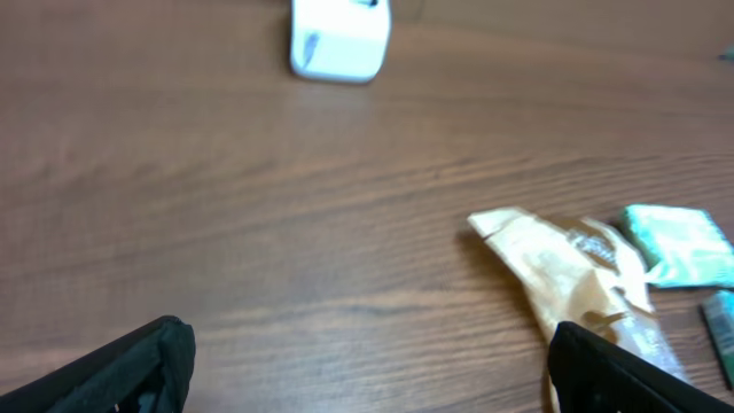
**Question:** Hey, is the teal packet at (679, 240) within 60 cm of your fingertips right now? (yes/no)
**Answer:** yes

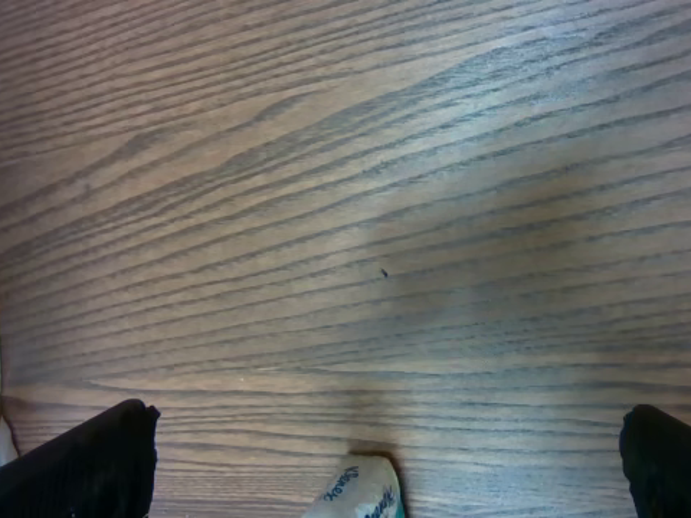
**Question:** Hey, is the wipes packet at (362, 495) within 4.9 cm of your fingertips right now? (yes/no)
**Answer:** no

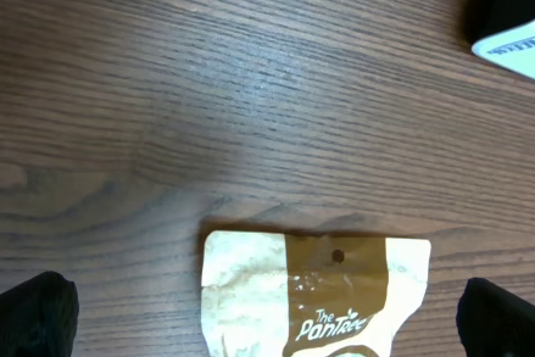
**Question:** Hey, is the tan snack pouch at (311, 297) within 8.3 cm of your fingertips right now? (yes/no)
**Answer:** no

